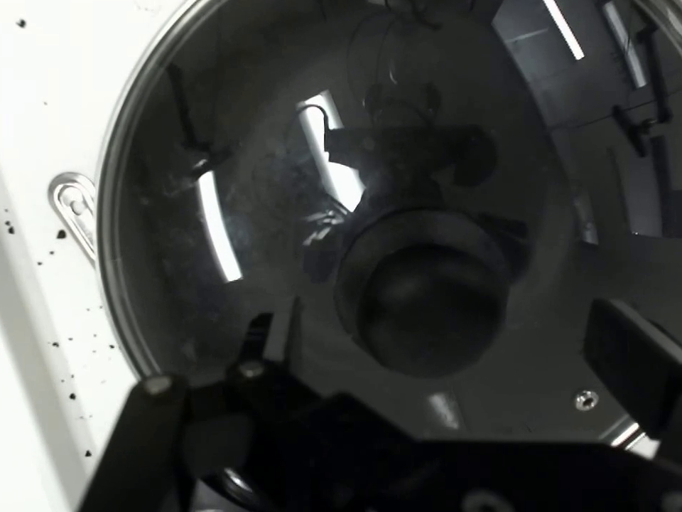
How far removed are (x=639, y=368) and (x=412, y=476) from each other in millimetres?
85

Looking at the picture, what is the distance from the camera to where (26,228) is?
34.8cm

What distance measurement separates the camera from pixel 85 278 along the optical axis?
35.7 centimetres

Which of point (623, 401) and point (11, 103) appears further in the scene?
point (11, 103)

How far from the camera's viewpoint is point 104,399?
38.7cm

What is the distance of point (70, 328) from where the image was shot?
0.370 metres

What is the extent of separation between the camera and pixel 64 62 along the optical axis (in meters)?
0.315

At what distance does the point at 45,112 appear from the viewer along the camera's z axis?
324 mm

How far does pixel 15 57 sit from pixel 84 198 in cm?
9.0

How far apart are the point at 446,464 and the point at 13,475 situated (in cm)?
44.6

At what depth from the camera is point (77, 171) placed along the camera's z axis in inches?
13.15

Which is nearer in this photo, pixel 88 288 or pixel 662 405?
pixel 662 405

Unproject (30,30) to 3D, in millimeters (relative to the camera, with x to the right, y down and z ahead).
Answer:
(-183, -133, 310)

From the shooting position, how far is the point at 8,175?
33.8cm

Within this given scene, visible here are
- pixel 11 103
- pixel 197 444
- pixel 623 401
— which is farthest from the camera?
pixel 11 103

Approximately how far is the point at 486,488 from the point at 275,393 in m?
0.046

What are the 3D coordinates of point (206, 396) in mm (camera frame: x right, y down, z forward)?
(-29, 30, 113)
